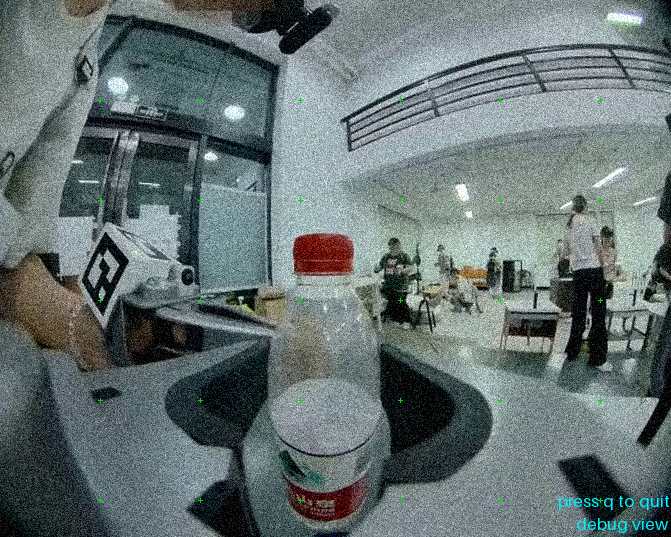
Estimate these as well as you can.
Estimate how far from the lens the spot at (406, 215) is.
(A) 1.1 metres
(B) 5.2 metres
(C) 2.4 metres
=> B
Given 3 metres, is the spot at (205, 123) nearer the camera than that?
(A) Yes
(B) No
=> A
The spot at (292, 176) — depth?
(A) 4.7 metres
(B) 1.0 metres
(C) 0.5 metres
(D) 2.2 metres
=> D
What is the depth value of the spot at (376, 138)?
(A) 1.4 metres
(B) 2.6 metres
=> B
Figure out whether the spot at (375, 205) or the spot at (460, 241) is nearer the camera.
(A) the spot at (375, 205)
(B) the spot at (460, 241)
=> A
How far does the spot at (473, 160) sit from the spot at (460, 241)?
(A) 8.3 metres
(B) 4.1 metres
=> B
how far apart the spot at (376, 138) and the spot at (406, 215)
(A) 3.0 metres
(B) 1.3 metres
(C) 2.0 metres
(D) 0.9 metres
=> A
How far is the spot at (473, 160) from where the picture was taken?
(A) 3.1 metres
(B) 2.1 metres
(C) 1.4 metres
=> B
